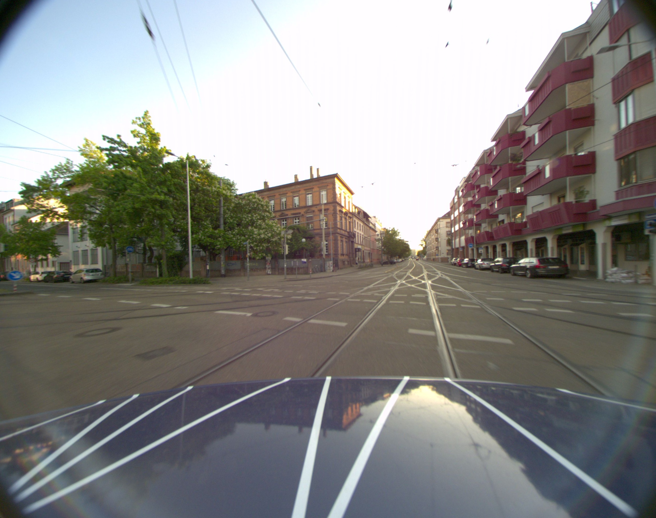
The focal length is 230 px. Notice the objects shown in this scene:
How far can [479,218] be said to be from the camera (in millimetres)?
30164

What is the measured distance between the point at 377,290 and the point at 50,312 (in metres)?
13.7

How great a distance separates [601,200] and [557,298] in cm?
918

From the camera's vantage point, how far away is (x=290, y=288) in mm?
14069

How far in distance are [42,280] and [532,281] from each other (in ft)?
169

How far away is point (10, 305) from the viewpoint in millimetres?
10873

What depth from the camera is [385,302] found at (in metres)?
8.94

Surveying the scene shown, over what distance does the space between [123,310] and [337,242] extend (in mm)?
30488

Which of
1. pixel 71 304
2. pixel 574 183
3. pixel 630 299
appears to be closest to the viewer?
pixel 630 299

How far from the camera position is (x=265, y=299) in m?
10.3

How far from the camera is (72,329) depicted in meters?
6.34

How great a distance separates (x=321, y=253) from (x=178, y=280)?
23281mm

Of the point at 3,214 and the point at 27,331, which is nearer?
the point at 27,331

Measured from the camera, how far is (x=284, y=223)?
4427cm

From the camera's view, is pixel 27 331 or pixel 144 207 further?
pixel 144 207

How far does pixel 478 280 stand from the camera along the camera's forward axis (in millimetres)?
15322

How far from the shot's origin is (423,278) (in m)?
18.5

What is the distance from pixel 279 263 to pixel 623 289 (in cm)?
2443

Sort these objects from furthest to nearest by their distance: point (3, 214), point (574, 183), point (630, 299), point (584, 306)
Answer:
point (3, 214) > point (574, 183) > point (630, 299) > point (584, 306)

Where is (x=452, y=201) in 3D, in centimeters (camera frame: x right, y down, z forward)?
(3117, -1520, 5805)

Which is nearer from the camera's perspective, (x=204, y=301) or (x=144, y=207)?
(x=204, y=301)

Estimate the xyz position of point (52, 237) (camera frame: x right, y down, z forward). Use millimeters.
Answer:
(-41283, -3620, 34357)

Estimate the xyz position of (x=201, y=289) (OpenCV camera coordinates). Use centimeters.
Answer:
(-858, 189, 1546)
